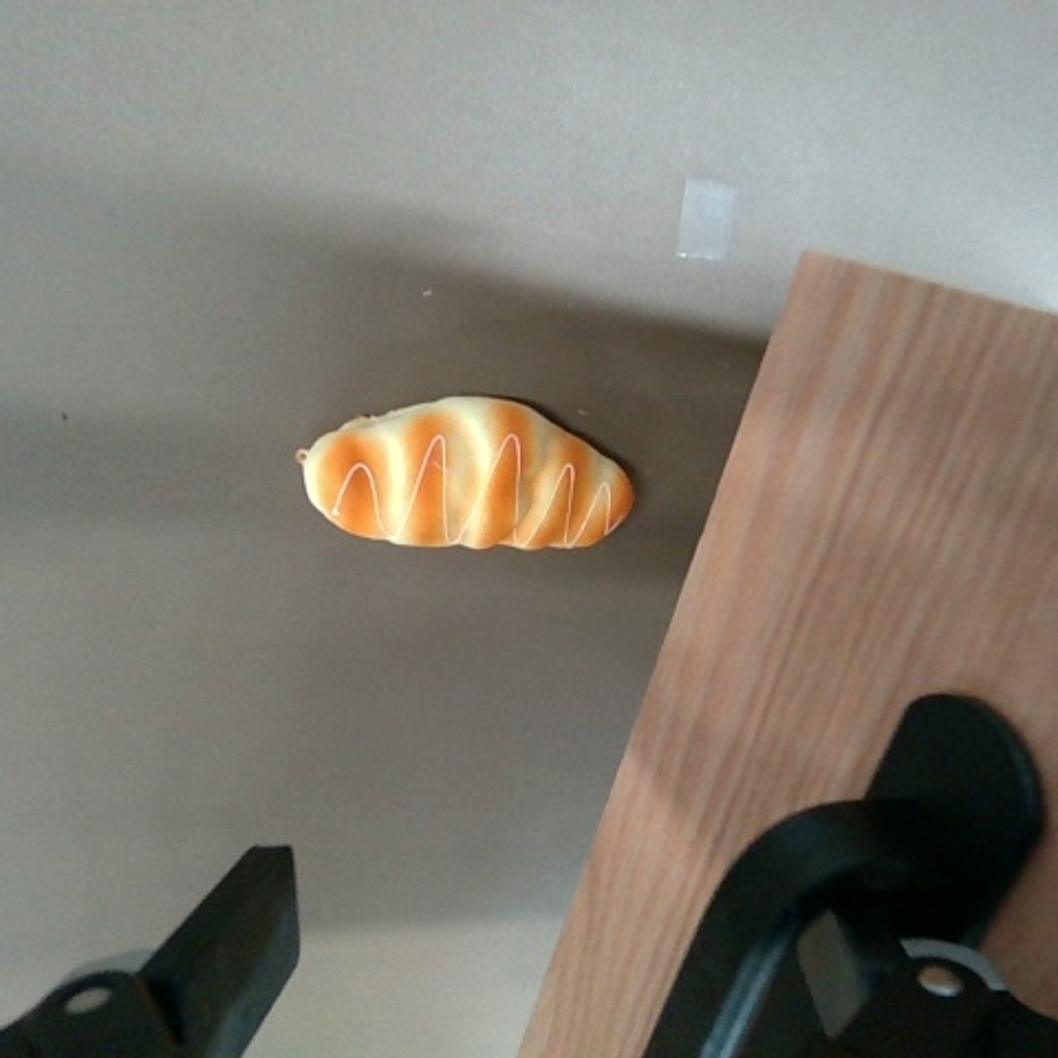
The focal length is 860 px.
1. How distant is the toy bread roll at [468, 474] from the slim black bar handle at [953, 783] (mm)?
233mm.
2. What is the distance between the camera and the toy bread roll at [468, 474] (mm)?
329mm.
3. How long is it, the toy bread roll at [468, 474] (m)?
0.134m.
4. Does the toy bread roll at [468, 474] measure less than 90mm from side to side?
Yes.
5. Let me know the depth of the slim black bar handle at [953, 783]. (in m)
0.133m.
